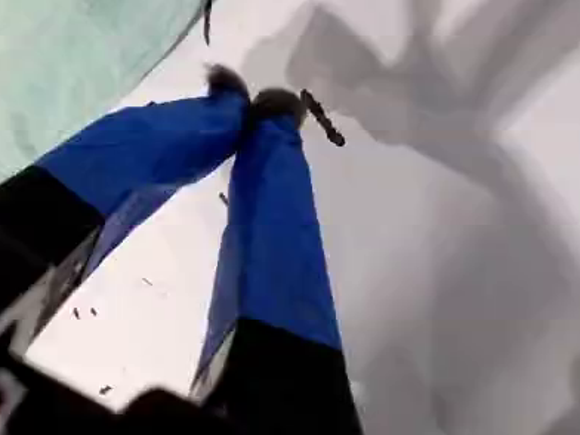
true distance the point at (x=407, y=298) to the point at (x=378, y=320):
10 millimeters
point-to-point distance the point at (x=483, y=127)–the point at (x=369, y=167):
27 millimeters
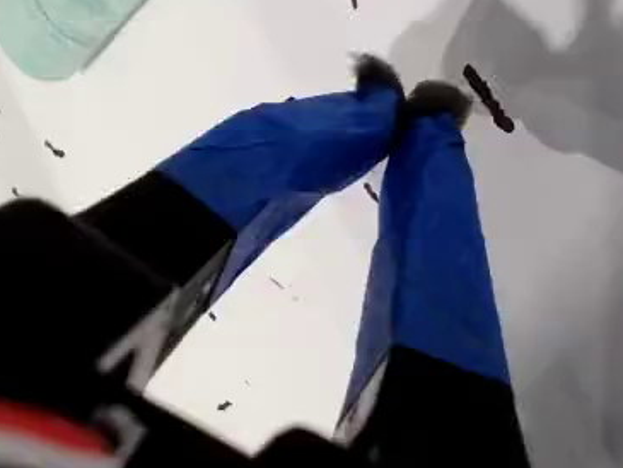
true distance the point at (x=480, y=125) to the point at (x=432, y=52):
18 millimeters
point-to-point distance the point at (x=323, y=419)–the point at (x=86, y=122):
112 millimeters
